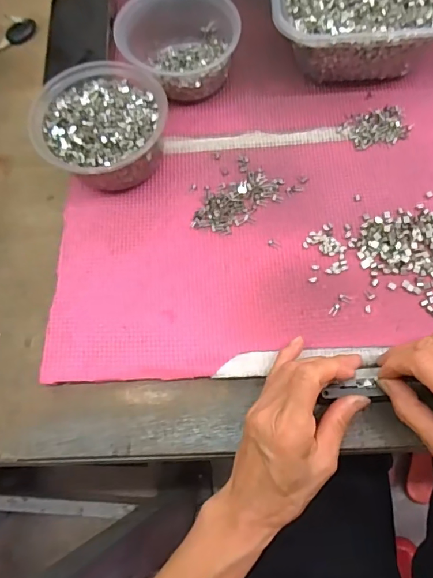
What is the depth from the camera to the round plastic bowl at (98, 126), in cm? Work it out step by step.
Edge pixels: (28, 123), (166, 122)
True span parallel to the image plane ≈ 12.6 cm
Span in pixels = sqrt((166 - 28)^2 + (123 - 122)^2) = 138 px
Focal length ≈ 460 px
Distance from the camera = focal length * true span / span in pixels = 460 * 12.6 / 138 = 42.0 cm
